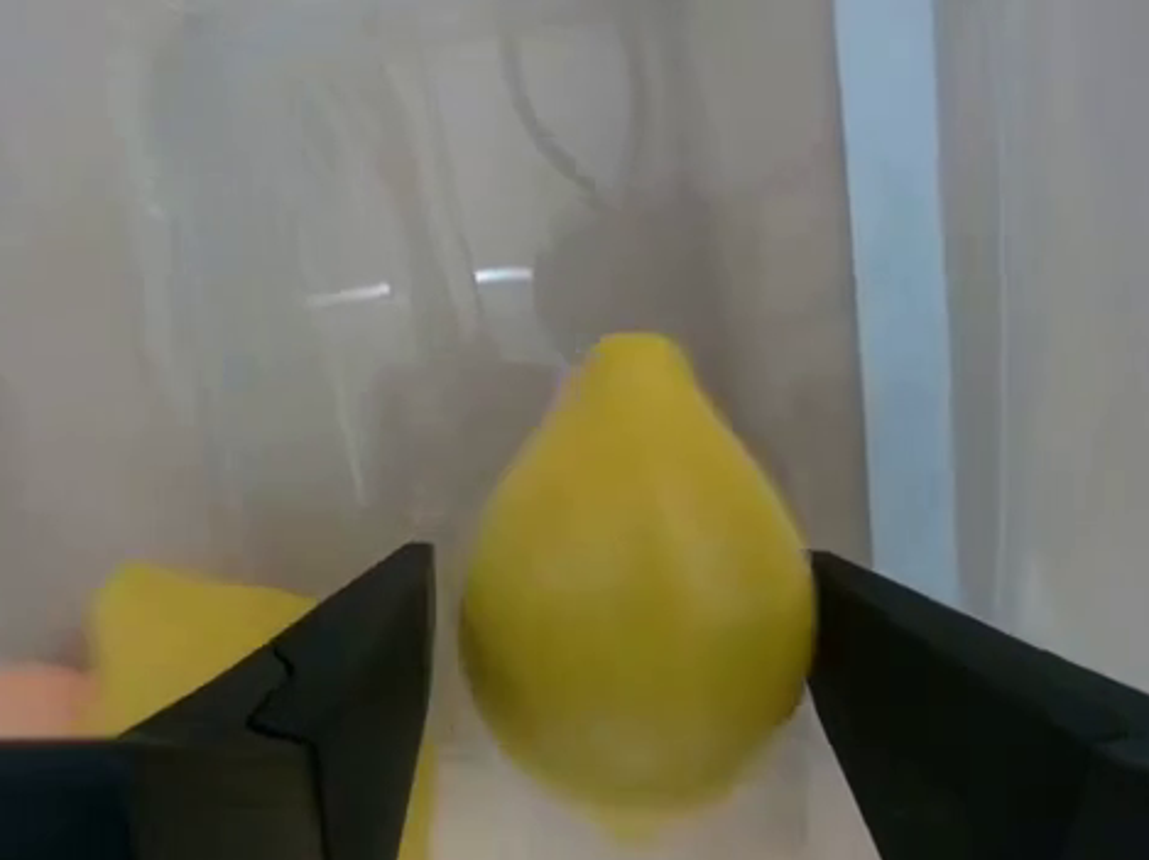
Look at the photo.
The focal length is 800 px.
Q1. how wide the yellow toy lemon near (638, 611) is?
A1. Somewhere near 0.041 meters.

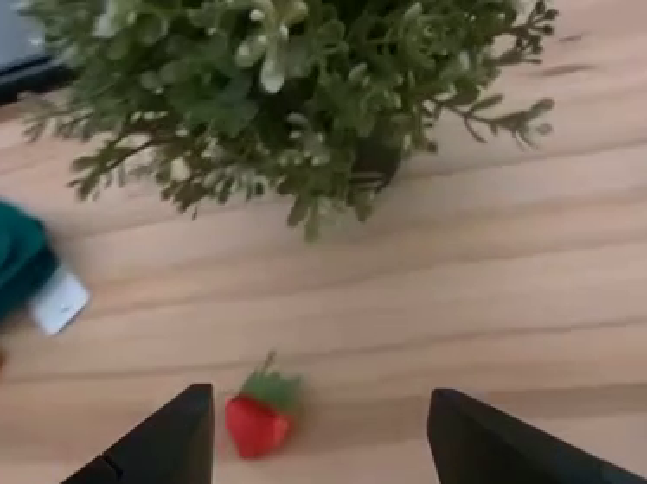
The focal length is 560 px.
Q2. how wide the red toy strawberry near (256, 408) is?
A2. Somewhere near 0.041 meters.

